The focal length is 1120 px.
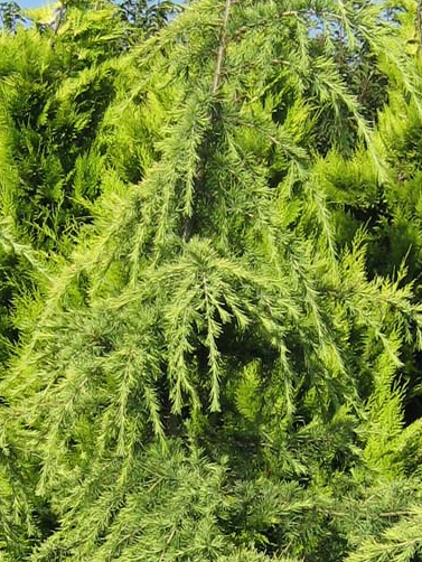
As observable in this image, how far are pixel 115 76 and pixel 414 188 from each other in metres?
1.53

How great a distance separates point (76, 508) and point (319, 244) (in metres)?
1.55

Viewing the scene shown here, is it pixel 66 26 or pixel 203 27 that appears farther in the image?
pixel 66 26

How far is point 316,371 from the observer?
134 inches

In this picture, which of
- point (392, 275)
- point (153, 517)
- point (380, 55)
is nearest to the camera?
point (153, 517)

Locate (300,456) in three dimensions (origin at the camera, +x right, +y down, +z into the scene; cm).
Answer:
(29, 56, 359)

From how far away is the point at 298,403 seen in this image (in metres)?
4.08

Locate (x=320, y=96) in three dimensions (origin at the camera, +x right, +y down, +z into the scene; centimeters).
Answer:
(32, -53, 339)

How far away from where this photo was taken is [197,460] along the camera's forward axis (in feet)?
10.7

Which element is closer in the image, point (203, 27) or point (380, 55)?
point (203, 27)

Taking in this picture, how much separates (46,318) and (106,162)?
2.14m

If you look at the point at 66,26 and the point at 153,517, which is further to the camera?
the point at 66,26

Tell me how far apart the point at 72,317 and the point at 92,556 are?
0.71 metres

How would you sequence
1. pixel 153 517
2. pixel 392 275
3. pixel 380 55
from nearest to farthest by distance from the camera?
pixel 153 517
pixel 380 55
pixel 392 275

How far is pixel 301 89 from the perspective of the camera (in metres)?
3.58

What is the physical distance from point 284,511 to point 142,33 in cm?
379

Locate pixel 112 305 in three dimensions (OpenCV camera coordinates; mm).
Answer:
(-275, 69, 3160)

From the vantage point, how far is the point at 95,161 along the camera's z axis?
17.6 ft

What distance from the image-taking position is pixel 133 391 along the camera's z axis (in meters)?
3.22

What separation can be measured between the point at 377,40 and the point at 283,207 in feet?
5.00

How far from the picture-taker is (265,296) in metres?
3.17

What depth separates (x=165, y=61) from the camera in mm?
3495

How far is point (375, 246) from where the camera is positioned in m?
5.54
